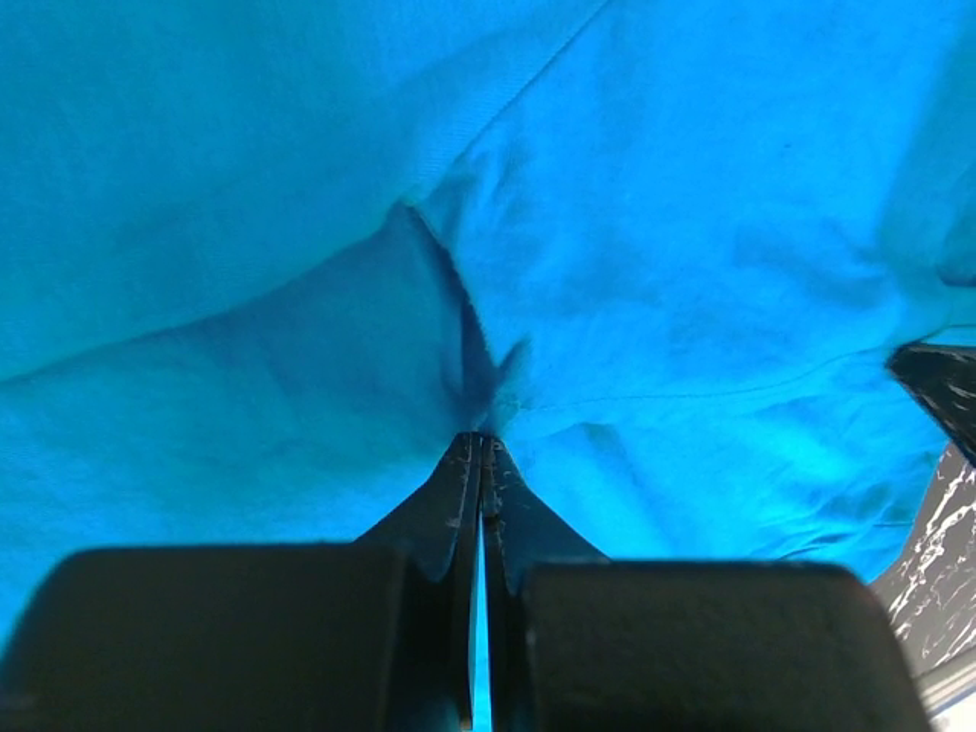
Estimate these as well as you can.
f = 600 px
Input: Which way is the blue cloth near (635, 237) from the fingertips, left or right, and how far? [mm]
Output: 37 mm to the right.
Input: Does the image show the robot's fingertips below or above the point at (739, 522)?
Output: Above.
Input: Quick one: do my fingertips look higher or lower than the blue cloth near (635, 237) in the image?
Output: Lower.
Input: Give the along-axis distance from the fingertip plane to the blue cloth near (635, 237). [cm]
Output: 4 cm.
